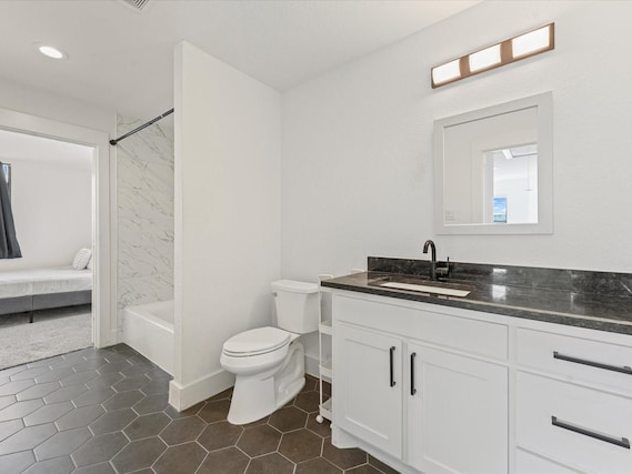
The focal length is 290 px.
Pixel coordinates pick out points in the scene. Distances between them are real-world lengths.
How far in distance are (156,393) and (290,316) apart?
1.13 m

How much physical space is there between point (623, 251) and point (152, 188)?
3.94m

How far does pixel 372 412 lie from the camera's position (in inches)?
59.7

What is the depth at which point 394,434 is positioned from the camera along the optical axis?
1438 millimetres

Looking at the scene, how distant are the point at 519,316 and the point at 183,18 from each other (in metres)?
2.36

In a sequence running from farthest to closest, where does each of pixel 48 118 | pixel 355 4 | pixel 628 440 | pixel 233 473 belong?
pixel 48 118
pixel 355 4
pixel 233 473
pixel 628 440

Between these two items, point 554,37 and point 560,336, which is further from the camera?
point 554,37

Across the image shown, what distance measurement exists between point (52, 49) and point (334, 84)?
205cm

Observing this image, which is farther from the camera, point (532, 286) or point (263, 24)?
point (263, 24)

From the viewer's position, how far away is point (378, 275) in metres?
1.95

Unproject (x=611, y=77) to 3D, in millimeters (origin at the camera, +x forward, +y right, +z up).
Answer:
(1387, 1361, 738)

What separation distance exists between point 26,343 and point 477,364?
4186 mm

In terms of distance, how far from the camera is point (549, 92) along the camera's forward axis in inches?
59.6

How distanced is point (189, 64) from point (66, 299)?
3.96m

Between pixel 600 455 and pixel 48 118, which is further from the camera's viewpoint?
pixel 48 118

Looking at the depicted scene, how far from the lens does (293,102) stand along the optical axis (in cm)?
262

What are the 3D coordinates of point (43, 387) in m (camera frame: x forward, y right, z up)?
(2.17, -2.07, -1.15)

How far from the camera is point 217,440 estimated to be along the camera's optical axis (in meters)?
1.66

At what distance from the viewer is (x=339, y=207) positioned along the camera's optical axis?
2.31 meters

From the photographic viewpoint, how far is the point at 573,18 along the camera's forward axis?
146 cm

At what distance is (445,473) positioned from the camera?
1.29m

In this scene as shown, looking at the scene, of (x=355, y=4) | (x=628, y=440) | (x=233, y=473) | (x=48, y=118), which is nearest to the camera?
(x=628, y=440)

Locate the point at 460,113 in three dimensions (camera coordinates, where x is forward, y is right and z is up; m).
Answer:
(1.77, 0.86, 0.74)
